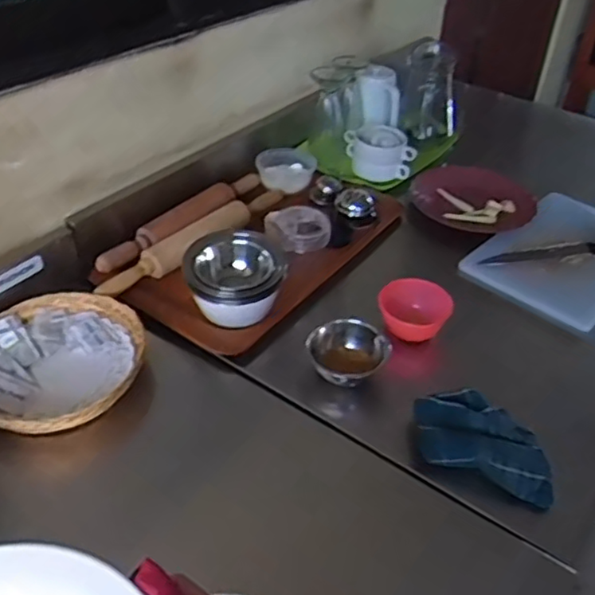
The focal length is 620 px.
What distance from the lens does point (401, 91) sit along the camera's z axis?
131.5 cm

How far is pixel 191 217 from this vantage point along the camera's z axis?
1014mm

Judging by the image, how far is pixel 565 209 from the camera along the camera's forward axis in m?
1.248

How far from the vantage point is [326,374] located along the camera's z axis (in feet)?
2.583

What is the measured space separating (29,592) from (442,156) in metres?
1.364

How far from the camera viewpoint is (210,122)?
107.2cm

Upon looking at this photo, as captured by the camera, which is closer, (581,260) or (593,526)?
(581,260)

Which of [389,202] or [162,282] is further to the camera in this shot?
[389,202]

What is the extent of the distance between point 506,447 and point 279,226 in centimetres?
45.1

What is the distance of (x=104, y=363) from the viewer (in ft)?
2.656

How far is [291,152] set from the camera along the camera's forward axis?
1204mm

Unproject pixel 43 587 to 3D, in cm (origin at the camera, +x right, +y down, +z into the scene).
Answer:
(-15.7, 17.9, 38.8)

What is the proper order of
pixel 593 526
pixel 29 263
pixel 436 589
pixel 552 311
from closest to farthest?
pixel 29 263, pixel 552 311, pixel 436 589, pixel 593 526

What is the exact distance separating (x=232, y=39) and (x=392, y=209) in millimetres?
442

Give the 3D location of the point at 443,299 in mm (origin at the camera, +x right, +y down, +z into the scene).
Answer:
(210, 3, 890)

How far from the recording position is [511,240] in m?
1.142

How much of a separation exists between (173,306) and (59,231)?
196 mm

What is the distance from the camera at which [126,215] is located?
1.021 m

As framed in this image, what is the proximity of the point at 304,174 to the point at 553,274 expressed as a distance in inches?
19.11

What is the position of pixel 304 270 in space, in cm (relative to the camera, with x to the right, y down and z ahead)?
(1.2, -4.5, 102.3)

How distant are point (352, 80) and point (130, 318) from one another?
683mm

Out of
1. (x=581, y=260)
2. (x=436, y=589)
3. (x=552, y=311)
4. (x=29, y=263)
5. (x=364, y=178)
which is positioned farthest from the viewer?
(x=436, y=589)

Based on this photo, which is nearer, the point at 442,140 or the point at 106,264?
the point at 106,264
